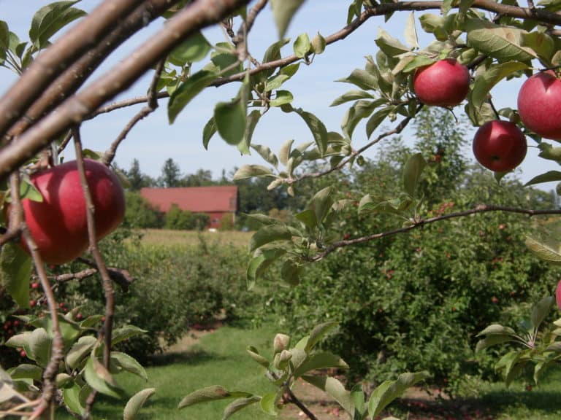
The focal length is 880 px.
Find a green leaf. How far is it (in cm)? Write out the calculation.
Location: (497, 41)
Edge pixels: (465, 27), (536, 57)
Size in pixels = sqrt((536 - 465)**2 + (57 - 27)**2) = 77 px
Actual size ~ 8.1 cm
Distance from the camera = focal length * actual size / size in pixels = 880 * 8.1 / 77 = 92.6 cm
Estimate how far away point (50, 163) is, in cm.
86.5
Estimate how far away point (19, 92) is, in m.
0.770
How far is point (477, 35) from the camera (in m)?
0.931
